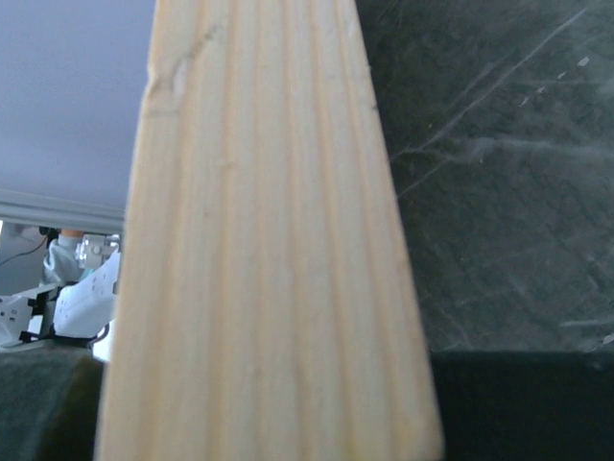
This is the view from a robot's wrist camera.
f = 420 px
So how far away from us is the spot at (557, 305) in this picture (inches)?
6.7 inches.
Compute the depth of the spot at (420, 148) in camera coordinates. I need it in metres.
0.258 metres.
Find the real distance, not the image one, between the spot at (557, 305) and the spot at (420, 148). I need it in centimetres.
12.6 centimetres.
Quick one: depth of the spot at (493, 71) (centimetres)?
21.3 centimetres.
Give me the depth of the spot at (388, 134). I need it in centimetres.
29.2 centimetres.
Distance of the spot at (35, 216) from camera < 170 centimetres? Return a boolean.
True
